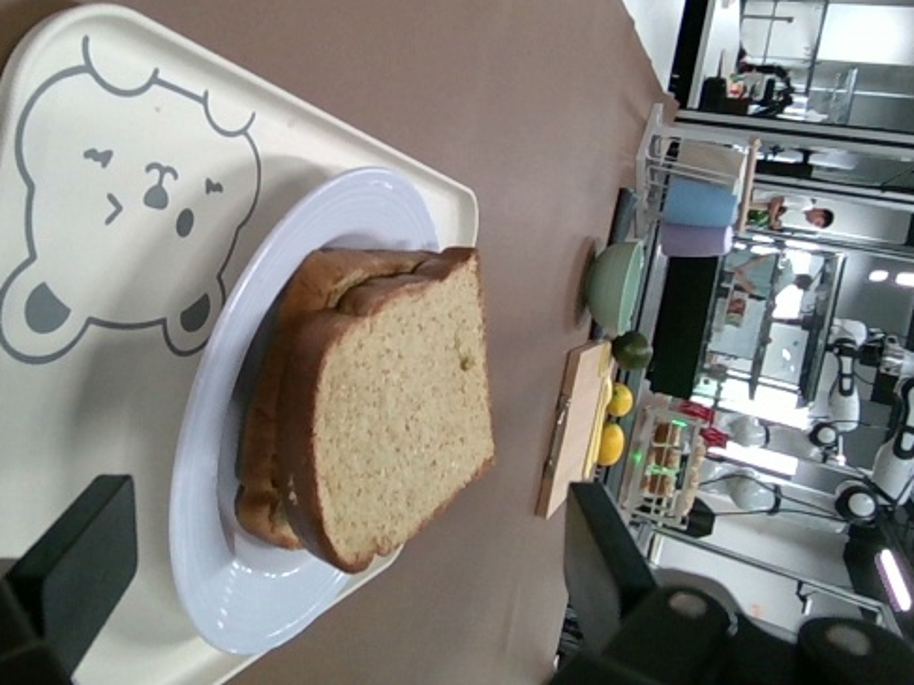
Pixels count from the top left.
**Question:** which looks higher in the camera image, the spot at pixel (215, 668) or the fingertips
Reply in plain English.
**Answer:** In the camera image, the fingertips appear higher than the spot at pixel (215, 668).

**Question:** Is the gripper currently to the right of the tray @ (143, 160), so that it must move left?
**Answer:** yes

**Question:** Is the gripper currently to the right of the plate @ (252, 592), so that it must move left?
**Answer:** yes

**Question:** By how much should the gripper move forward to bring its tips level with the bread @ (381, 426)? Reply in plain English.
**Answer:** Only counting the approach direction, the bread @ (381, 426) is forward of the fingertip plane by 13.2 centimeters.

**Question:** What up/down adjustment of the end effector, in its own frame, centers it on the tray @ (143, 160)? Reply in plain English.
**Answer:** The up/down offset of the tray @ (143, 160) from the tool axis, in the tool frame, is 8.3 centimeters up.

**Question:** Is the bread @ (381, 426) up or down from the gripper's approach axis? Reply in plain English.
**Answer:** For pointing at the bread @ (381, 426), the required vertical shift in the tool frame is down.

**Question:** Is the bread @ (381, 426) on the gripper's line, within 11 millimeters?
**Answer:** no

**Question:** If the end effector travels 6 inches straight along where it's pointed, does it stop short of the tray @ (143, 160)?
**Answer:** no

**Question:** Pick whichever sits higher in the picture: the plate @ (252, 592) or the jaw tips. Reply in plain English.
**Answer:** The jaw tips are higher in the picture.

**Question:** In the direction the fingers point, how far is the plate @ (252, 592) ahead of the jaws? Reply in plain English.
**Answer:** The approach depth from the fingertips to the plate @ (252, 592) is about 13.8 centimeters.

